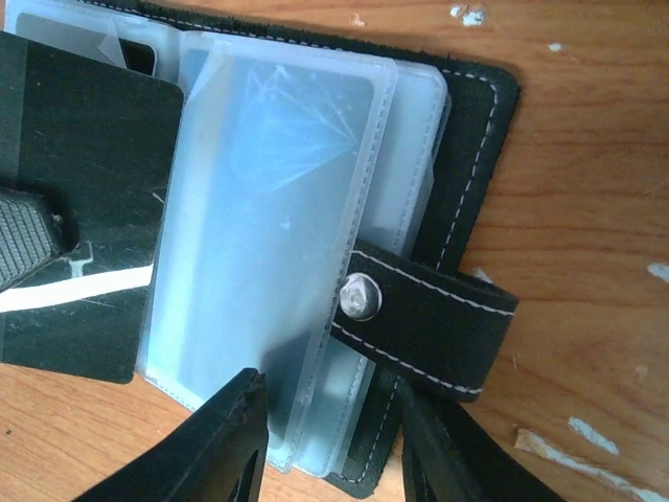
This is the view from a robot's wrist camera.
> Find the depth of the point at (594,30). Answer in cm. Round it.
8 cm.
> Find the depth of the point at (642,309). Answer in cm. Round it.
8 cm.
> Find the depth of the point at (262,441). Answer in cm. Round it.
9 cm.
